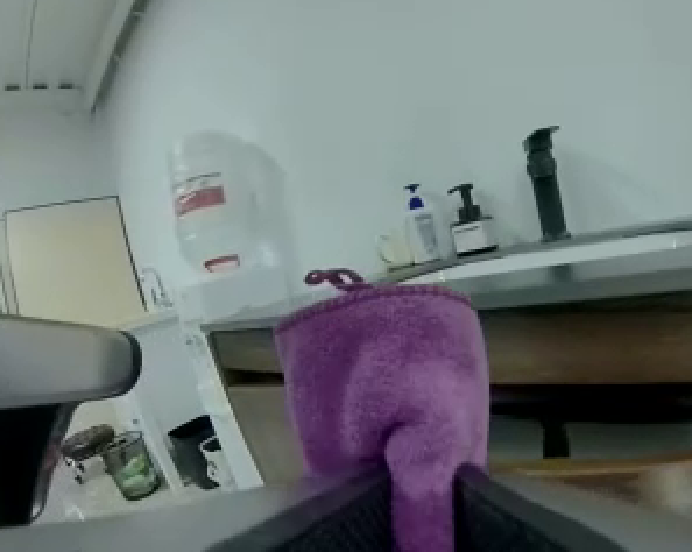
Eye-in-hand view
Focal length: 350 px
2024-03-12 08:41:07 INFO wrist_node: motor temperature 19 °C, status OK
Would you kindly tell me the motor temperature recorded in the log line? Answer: The motor temperature recorded is 19 °C.
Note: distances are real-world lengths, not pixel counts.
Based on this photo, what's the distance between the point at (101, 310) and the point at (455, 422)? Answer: Roughly 130.1 in.
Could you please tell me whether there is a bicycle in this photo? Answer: No, there is no bicycle in this photo.
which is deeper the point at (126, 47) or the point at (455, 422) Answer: The point at (126, 47).
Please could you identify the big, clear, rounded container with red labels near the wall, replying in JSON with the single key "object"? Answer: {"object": "water bottle"}
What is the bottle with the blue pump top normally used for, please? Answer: It is normally used for dispensing a liquid such as soap or lotion.
